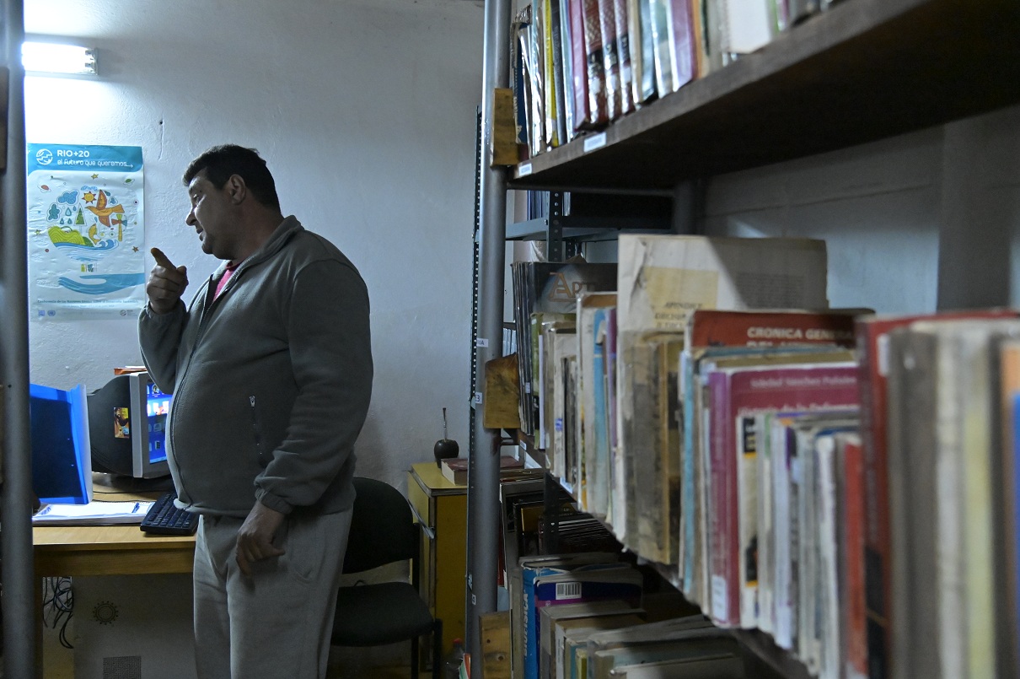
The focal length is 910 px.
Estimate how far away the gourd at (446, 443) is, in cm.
330.0
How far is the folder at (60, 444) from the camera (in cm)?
267.0
